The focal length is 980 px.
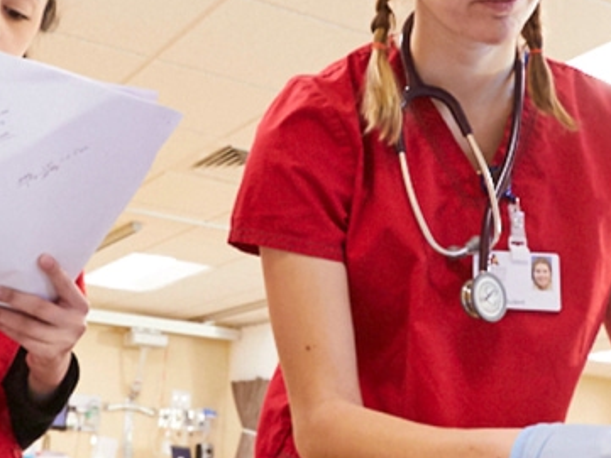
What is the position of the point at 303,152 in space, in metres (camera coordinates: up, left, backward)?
(0.08, 0.00, -1.08)

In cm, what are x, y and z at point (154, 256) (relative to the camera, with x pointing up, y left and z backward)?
(-19, 109, -702)

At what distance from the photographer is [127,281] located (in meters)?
7.81

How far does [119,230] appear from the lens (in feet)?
20.8

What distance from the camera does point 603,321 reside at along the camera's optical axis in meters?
1.19

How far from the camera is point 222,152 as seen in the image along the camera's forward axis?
488 cm

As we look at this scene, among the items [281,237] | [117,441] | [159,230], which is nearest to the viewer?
[281,237]

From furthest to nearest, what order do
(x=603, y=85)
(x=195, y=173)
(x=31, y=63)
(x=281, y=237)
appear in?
(x=195, y=173), (x=603, y=85), (x=281, y=237), (x=31, y=63)

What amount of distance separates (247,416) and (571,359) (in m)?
7.99

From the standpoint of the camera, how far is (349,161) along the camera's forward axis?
110 cm

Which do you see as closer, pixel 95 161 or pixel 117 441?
pixel 95 161

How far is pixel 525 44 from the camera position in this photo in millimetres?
1288

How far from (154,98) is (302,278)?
0.85 feet

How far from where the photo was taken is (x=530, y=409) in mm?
1050

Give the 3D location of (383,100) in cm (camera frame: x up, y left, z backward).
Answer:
(14, -9, -111)

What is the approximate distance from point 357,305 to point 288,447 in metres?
0.17

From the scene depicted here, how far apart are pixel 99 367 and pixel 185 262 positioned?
6.99 feet

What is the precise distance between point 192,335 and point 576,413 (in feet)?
12.9

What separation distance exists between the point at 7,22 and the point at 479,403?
0.73 metres

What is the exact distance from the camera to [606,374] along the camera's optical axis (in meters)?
10.2

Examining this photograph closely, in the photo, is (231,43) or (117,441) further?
(117,441)

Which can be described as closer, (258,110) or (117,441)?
(258,110)

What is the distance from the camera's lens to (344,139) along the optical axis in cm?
111
